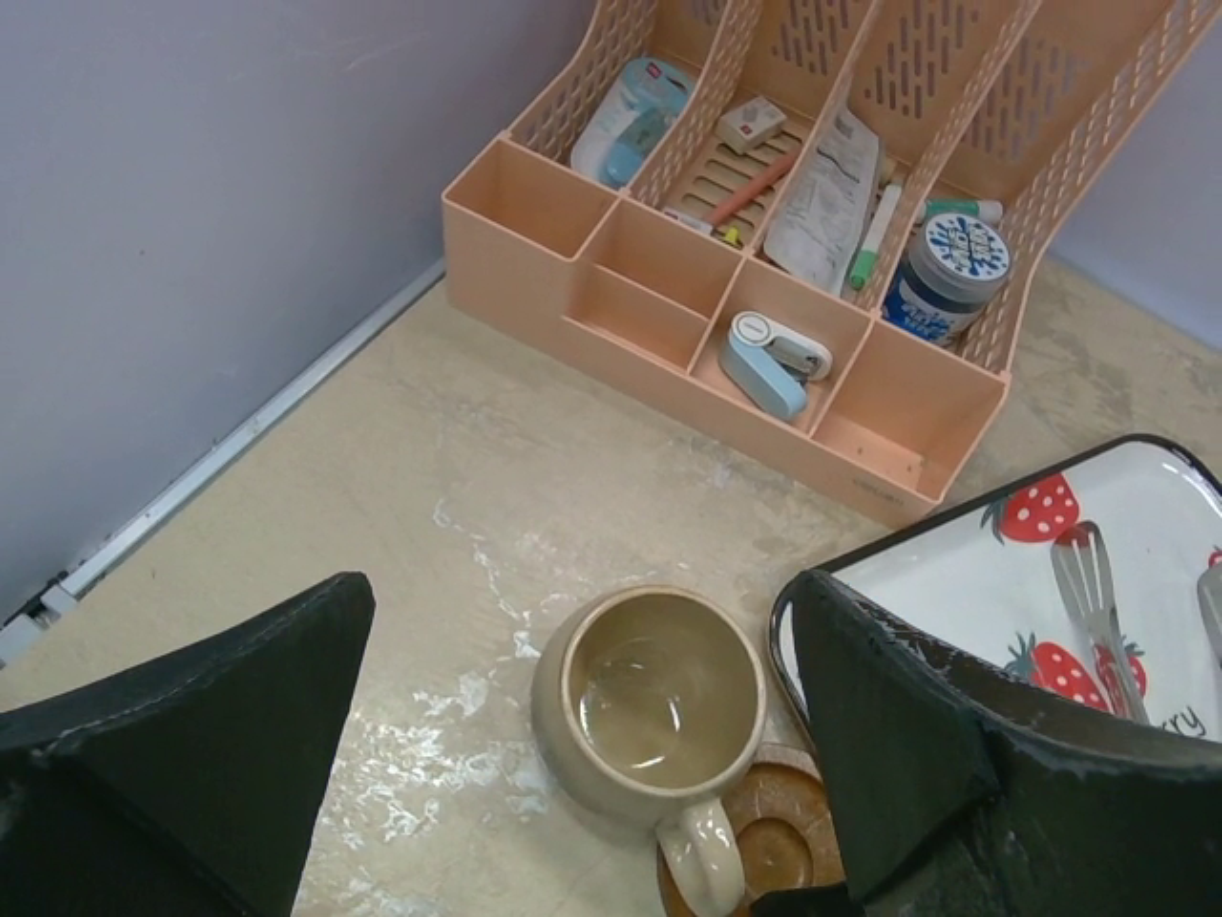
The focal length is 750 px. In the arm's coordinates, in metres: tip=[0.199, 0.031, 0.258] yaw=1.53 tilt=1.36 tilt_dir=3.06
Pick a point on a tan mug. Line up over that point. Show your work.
Tan mug: at (646, 692)
Spot straight below the gripper: (518, 768)
Error right in the picture ≈ 0.061 m
Error up in the picture ≈ 0.036 m
Picture right, in the arm's axes = (cos(yaw), sin(yaw)) = (cos(1.53), sin(1.53)) = (0.041, 0.999)
Picture up, in the arm's axes = (-sin(yaw), cos(yaw)) = (-0.999, 0.041)
Move = error right × picture right + error up × picture up = 0.061 × (0.041, 0.999) + 0.036 × (-0.999, 0.041) = (-0.033, 0.062) m
Target = tip + move = (0.199, 0.031) + (-0.033, 0.062) = (0.166, 0.093) m
Length of the move = √((-0.033)² + 0.062²) = 0.070 m
Lined up already (within 0.02 m)? 0.070 ≥ 0.02, so no
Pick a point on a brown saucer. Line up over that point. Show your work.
Brown saucer: at (778, 812)
Spot straight below the gripper: (518, 768)
Error right in the picture ≈ 0.126 m
Error up in the picture ≈ -0.019 m
Picture right, in the arm's axes = (cos(yaw), sin(yaw)) = (cos(1.53), sin(1.53)) = (0.041, 0.999)
Picture up, in the arm's axes = (-sin(yaw), cos(yaw)) = (-0.999, 0.041)
Move = error right × picture right + error up × picture up = 0.126 × (0.041, 0.999) + (-0.019) × (-0.999, 0.041) = (0.024, 0.125) m
Target = tip + move = (0.199, 0.031) + (0.024, 0.125) = (0.223, 0.156) m
Length of the move = √(0.024² + 0.125²) = 0.127 m
Lined up already (within 0.02 m)? 0.127 ≥ 0.02, so no
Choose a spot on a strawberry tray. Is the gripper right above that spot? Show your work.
Strawberry tray: at (965, 574)
Spot straight below the gripper: (518, 768)
Error right in the picture ≈ 0.260 m
Error up in the picture ≈ 0.113 m
Picture right, in the arm's axes = (cos(yaw), sin(yaw)) = (cos(1.53), sin(1.53)) = (0.041, 0.999)
Picture up, in the arm's axes = (-sin(yaw), cos(yaw)) = (-0.999, 0.041)
Move = error right × picture right + error up × picture up = 0.260 × (0.041, 0.999) + 0.113 × (-0.999, 0.041) = (-0.102, 0.264) m
Target = tip + move = (0.199, 0.031) + (-0.102, 0.264) = (0.097, 0.295) m
Length of the move = √((-0.102)² + 0.264²) = 0.283 m
Lined up (within 0.02 m)? 0.283 ≥ 0.02, so no
